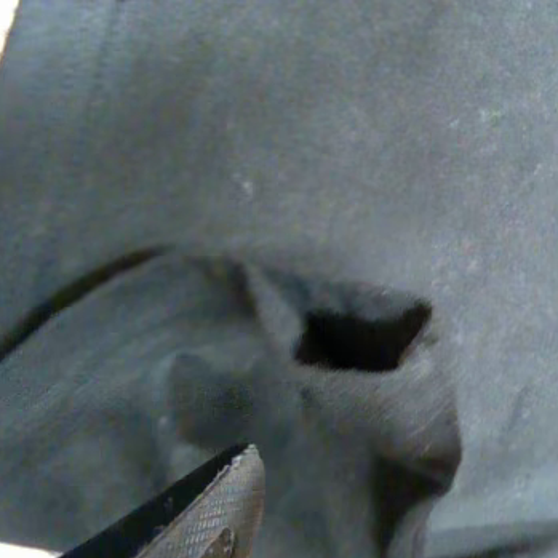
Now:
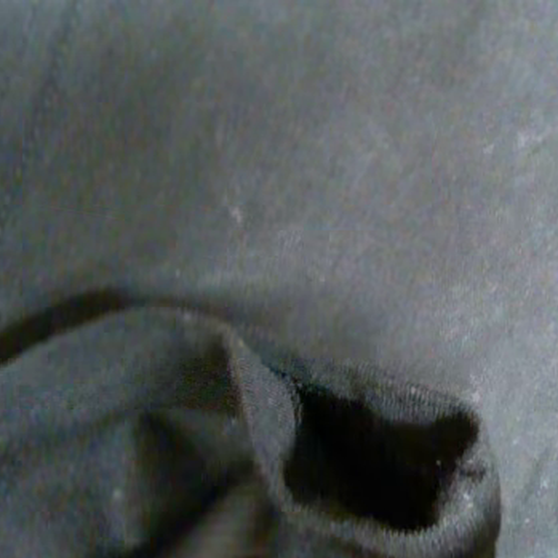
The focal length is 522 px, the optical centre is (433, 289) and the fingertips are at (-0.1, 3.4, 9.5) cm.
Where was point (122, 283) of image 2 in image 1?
[160, 245]
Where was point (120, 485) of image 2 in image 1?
[165, 412]
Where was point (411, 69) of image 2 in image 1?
[384, 61]
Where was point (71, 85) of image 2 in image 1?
[113, 88]
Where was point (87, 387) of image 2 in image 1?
[137, 324]
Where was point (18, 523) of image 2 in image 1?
[90, 439]
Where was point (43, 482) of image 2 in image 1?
[108, 406]
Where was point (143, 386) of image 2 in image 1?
[180, 325]
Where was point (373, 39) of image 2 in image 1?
[351, 38]
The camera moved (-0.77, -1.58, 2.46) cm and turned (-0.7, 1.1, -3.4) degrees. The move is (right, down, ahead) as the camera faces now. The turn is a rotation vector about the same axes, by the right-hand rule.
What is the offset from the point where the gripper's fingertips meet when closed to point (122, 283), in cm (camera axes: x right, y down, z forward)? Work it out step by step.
In image 1: (160, 245)
Lens distortion: small
Without the rotation = (160, 245) rotated by (0.7, -1.1, 3.4) degrees = (150, 221)
Parallax in y = 221 - 283 = -62 px
Pixels from centre = 221 - 289 = -68 px
Depth = (focal length * move down - pixels from centre * move ahead) / parallax = (522 * (-1.58) - (-68) * 2.46) / (-62) = (-824.76 - (-167.28)) / (-62) = -657.48 / (-62) = 10.6 cm
Right of the camera = (x - centre x) * depth / focal length = (122 - 433) * 10.6 / 522 = -6.3 cm
Down from the camera = (y - centre y) * depth / focal length = (283 - 289) * 10.6 / 522 = -0.1 cm
Offset = (right, down, depth) - fingertips = (-6.3, -0.1, 10.6) - (-0.1, 3.4, 9.5) = (-6.2, -3.5, 1.1) cm
Would the fingertips close on that exact spot? no
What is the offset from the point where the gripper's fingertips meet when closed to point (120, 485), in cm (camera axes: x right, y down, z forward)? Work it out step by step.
In image 1: (165, 412)
Lens distortion: small
Without the rotation = (165, 412) rotated by (0.7, -1.1, 3.4) degrees = (146, 390)
Parallax in y = 390 - 485 = -95 px
Pixels from centre = 390 - 289 = 101 px
Depth = (focal length * move down - pixels from centre * move ahead) / parallax = (522 * (-1.58) - 101 * 2.46) / (-95) = (-824.76 - 248.46) / (-95) = -1073.22 / (-95) = 11.3 cm
Right of the camera = (x - centre x) * depth / focal length = (120 - 433) * 11.3 / 522 = -6.8 cm
Down from the camera = (y - centre y) * depth / focal length = (485 - 289) * 11.3 / 522 = 4.2 cm
Offset = (right, down, depth) - fingertips = (-6.8, 4.2, 11.3) - (-0.1, 3.4, 9.5) = (-6.7, 0.8, 1.8) cm
Would the fingertips close on that exact spot? no
